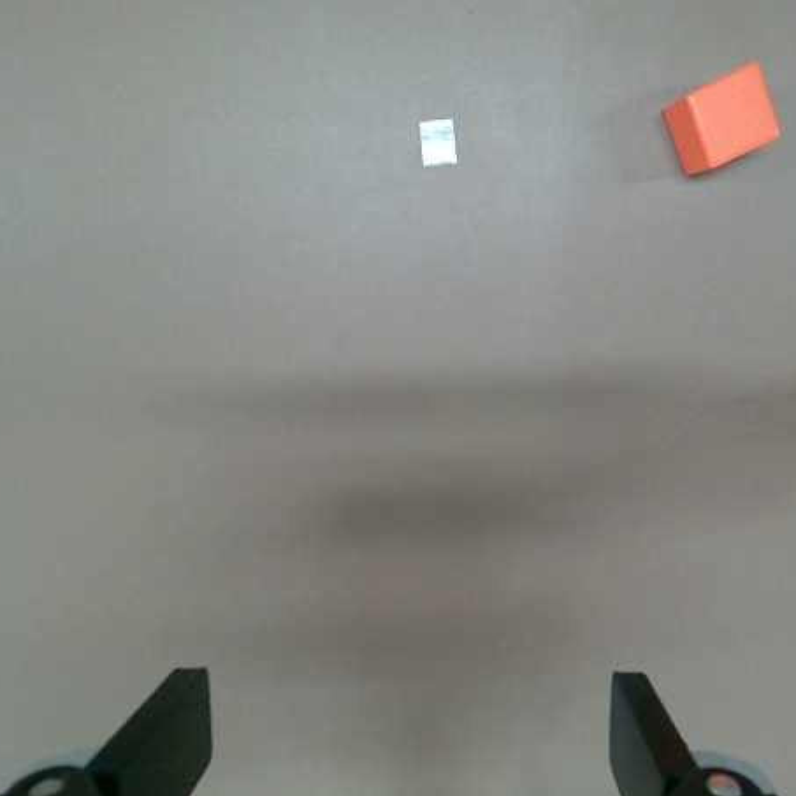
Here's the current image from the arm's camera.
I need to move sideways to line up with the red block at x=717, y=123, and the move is 18.6 centimetres right.
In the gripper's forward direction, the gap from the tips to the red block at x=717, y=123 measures 31.2 centimetres.
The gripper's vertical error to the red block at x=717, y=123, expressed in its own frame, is 24.1 centimetres up.
